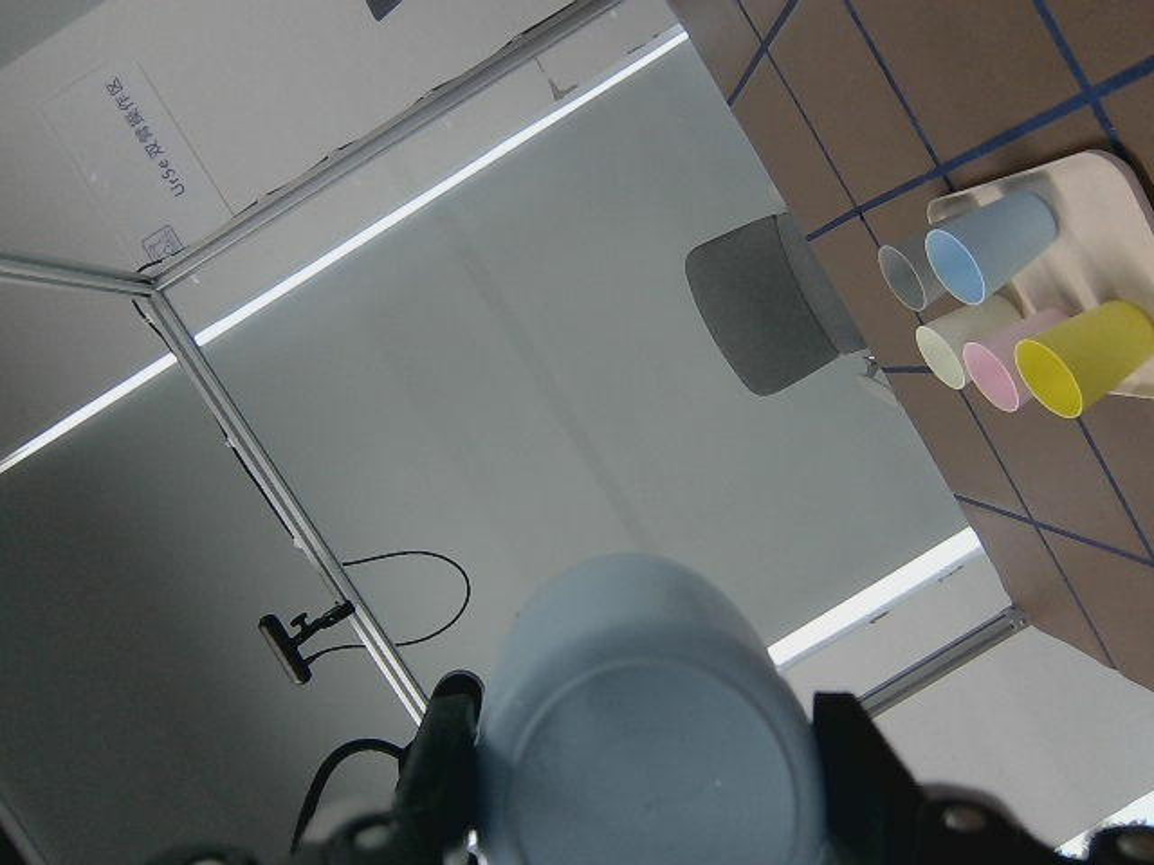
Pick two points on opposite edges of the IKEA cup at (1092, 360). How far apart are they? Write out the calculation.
Real span: about 6.7 cm
Edge pixels: (1071, 317), (1108, 391)
Span in the image = sqrt((1108 - 1071)^2 + (391 - 317)^2) = 83 px
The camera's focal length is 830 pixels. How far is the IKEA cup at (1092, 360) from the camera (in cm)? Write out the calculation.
Distance = focal length * real span / span in the image = 830 * 6.7 / 83 = 67.0 cm
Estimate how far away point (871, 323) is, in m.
1.252
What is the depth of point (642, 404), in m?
2.250
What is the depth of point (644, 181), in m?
2.205
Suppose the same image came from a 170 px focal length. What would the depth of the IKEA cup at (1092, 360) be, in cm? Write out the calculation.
Distance = focal length * real span / span in the image = 170 * 6.7 / 83 = 13.7 cm
